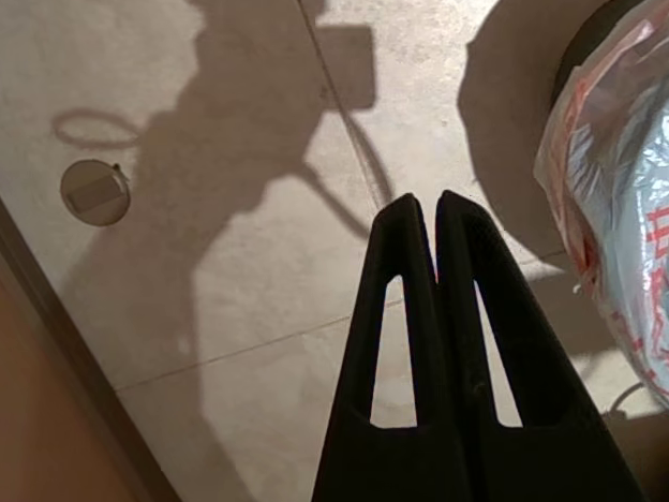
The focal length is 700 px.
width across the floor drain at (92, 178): 0.06 m
